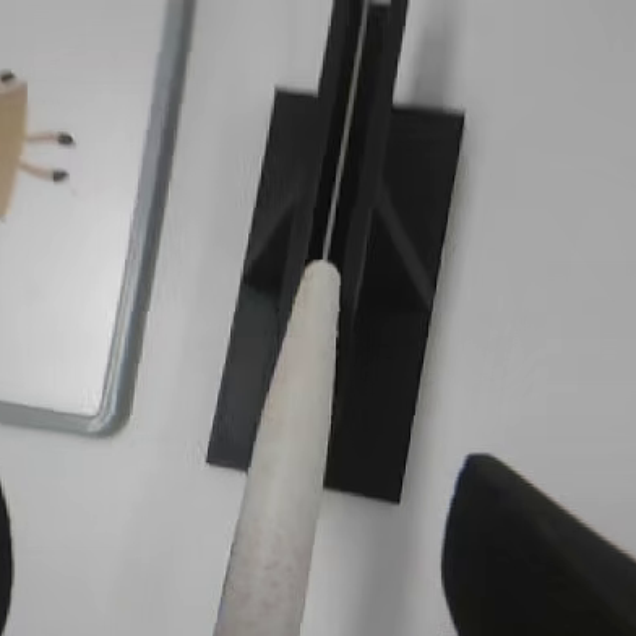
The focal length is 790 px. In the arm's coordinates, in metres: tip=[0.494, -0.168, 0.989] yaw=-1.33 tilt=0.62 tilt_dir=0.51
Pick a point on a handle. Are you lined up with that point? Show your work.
Handle: pixel (276, 554)
Where the gripper would land if lowered vertically: (275, 515)
Gap right in the image ~ 0.000 m
Gap up in the image ~ -0.008 m
Image right, in the arm's axes = (cos(yaw), sin(yaw)) = (cos(-1.33), sin(-1.33)) = (0.238, -0.971)
Image up, in the arm's axes = (-sin(yaw), cos(yaw)) = (0.971, 0.238)
Move = gap right * image right + gap up * image up = 0.000 * (0.238, -0.971) + (-0.008) * (0.971, 0.238) = (-0.008, -0.002) m
Goal = tip + move = (0.494, -0.168) + (-0.008, -0.002) = (0.486, -0.170) m
Length of the move = sqrt((-0.008)**2 + (-0.002)**2) = 0.008 m
Lined up (within 0.02 m)? 0.008 < 0.02, so yes
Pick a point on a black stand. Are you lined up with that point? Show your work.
Black stand: pixel (398, 244)
Where the gripper would land if lowered vertically: (275, 515)
Gap right in the image ~ 0.033 m
Gap up in the image ~ 0.084 m
Image right, in the arm's axes = (cos(yaw), sin(yaw)) = (cos(-1.33), sin(-1.33)) = (0.238, -0.971)
Image up, in the arm's axes = (-sin(yaw), cos(yaw)) = (0.971, 0.238)
Move = gap right * image right + gap up * image up = 0.033 * (0.238, -0.971) + 0.084 * (0.971, 0.238) = (0.089, -0.012) m
Goal = tip + move = (0.494, -0.168) + (0.089, -0.012) = (0.583, -0.180) m
Length of the move = sqrt(0.089**2 + (-0.012)**2) = 0.090 m
Lined up (within 0.02 m)? 0.090 >= 0.02, so no
